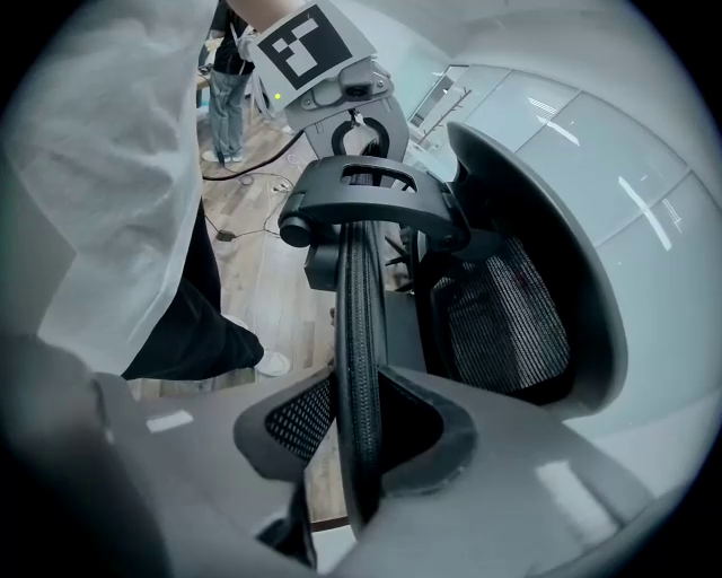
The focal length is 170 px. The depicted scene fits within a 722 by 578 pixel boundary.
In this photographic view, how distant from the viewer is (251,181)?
3.601 feet

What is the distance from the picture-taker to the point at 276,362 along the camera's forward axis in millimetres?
733

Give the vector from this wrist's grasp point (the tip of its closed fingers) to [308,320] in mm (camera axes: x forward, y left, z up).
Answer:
(807, 284, -129)

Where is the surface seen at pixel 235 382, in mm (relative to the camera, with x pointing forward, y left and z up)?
(626, 583, -440)

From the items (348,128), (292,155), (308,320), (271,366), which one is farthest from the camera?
(292,155)

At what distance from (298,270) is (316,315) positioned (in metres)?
0.301

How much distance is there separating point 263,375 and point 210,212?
1060 millimetres

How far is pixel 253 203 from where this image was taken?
103.2cm

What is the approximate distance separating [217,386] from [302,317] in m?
0.547

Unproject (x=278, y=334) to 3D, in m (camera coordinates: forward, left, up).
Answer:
(0.809, 0.425, -0.244)

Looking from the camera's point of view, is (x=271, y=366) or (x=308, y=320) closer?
(x=271, y=366)

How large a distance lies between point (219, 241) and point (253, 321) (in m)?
0.540

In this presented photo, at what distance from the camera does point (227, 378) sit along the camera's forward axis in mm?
616

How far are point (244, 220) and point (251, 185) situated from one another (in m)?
0.383

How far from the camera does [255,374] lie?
26.85 inches

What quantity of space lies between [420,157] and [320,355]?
1.656 m

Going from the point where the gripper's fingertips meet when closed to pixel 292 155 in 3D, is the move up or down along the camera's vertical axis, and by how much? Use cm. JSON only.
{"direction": "up", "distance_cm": 143.7}

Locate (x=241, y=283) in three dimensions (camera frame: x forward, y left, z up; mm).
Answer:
(817, 645, 18)

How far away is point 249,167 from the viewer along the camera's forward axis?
3.752 ft

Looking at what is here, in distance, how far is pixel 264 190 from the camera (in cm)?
112.1

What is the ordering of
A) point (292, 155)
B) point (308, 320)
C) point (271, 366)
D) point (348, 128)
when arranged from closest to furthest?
point (348, 128)
point (271, 366)
point (308, 320)
point (292, 155)

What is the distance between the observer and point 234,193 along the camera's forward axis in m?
0.988

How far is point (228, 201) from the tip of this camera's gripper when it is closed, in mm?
1408

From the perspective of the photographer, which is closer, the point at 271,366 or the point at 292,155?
the point at 271,366

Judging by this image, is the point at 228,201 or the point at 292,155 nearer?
the point at 228,201

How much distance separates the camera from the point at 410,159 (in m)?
1.132
